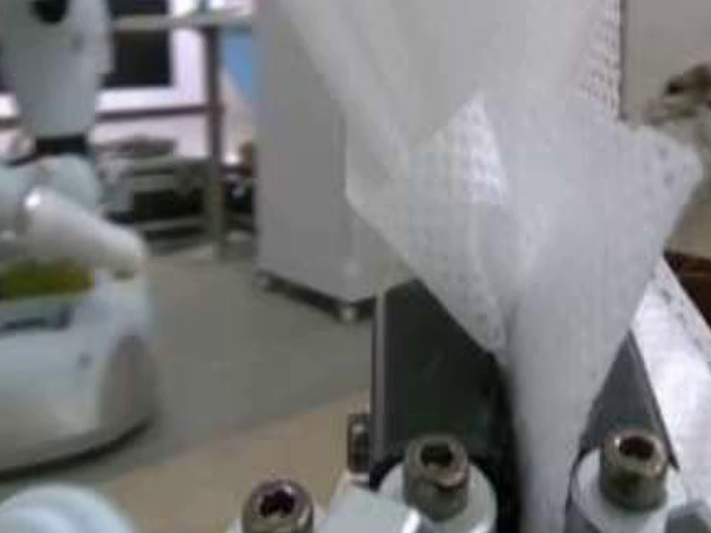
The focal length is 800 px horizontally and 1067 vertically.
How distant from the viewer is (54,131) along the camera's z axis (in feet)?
5.919

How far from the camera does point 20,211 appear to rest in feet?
5.404

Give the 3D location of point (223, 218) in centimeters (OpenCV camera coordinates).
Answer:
(-56.6, -15.8, 352.3)

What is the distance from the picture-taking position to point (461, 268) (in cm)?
10.8

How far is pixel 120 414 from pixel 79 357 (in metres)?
0.132

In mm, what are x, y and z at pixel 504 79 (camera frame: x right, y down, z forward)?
(20, -19, 106)

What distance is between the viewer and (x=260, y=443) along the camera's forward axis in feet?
5.790

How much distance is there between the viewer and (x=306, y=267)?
2638 mm

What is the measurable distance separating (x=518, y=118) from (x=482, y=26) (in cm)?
1.0

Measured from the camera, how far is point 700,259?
1831 millimetres

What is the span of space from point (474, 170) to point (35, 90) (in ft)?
6.011

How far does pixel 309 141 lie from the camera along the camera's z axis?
2.554 meters

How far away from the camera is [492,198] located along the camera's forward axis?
10.7 centimetres

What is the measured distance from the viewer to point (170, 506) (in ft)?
5.033

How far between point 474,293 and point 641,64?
2574mm

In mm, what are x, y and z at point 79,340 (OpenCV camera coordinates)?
(-585, 120, 1745)

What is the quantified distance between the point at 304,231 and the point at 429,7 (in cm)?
252.5
